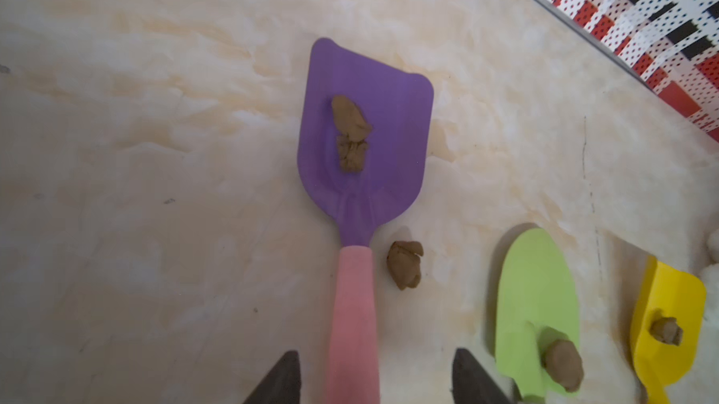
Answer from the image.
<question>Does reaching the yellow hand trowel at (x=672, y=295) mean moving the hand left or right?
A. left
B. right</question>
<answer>B. right</answer>
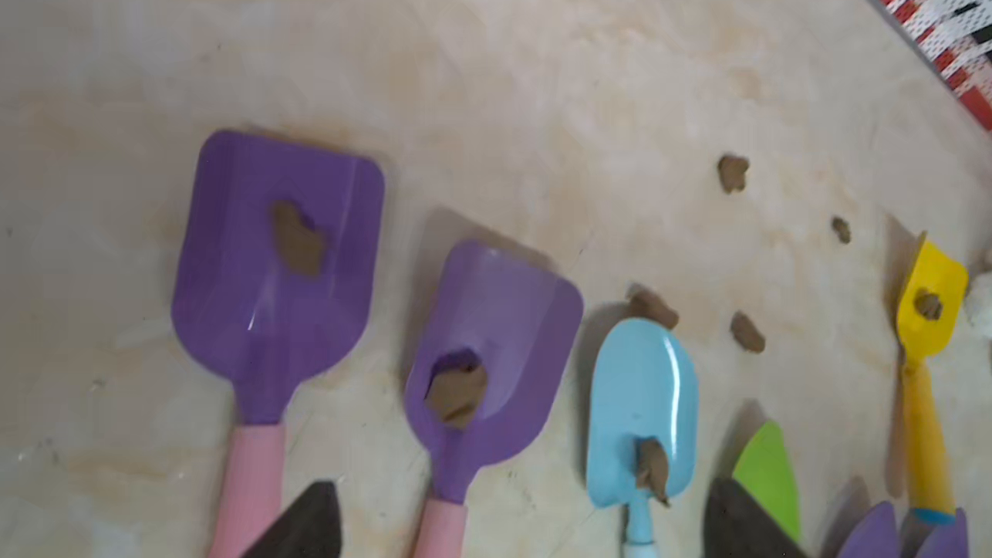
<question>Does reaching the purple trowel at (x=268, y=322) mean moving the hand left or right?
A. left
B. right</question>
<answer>A. left</answer>
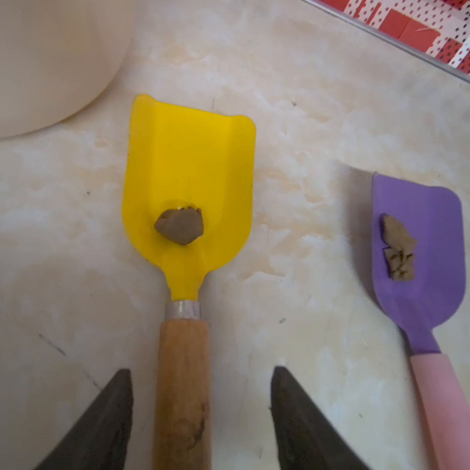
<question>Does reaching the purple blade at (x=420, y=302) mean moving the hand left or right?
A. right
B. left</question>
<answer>A. right</answer>
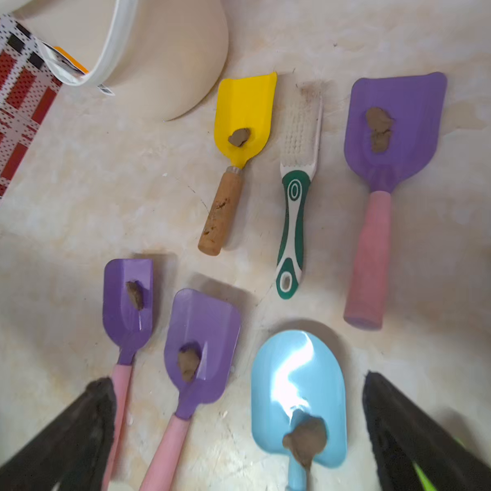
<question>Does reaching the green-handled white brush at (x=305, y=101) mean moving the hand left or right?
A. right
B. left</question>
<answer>A. right</answer>
